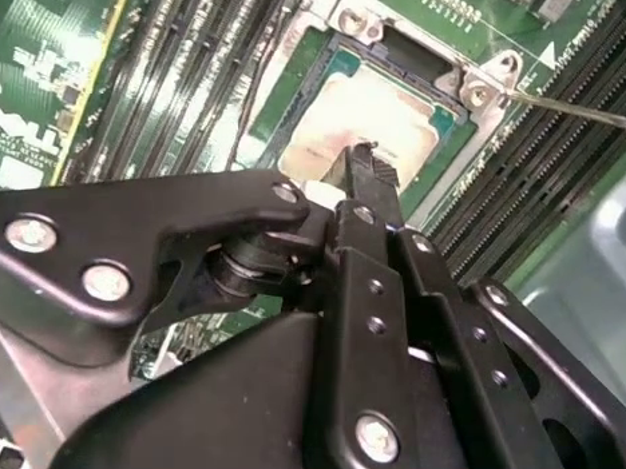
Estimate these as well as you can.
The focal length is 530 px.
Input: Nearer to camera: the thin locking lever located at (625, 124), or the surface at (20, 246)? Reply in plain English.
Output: The surface at (20, 246) is nearer the lens.
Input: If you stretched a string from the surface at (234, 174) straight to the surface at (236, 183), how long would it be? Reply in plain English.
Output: Around 0.4cm, point to point.
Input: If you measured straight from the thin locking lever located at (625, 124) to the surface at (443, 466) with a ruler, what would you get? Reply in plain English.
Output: 9.2cm or so.
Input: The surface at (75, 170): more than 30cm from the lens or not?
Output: Nope.
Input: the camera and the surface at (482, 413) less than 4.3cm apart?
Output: Nope.
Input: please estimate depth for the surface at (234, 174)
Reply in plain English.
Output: Looks like 11.3cm.
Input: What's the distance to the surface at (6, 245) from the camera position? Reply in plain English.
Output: Maybe 6.8cm.
